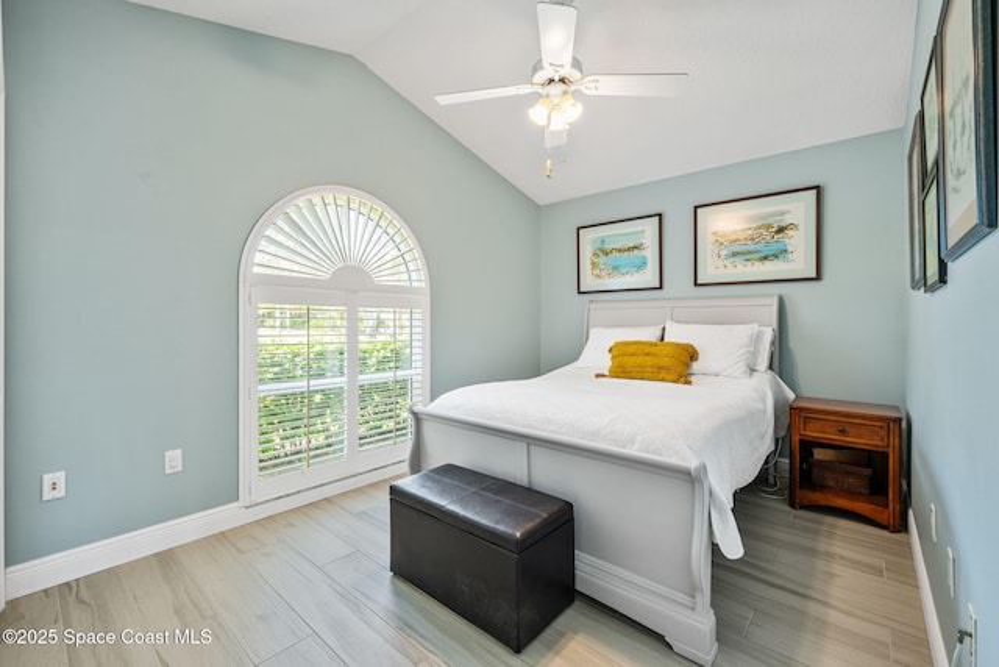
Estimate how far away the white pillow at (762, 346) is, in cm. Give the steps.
Edge pixels: (766, 326), (758, 371)
Physical size ≈ 32.8 cm
Size in the image = √((766 − 758)² + (371 − 326)²) = 46 px
Focal length ≈ 450 px
Depth = focal length × physical size ÷ size in the image = 450 × 32.8 ÷ 46 = 320.9 cm
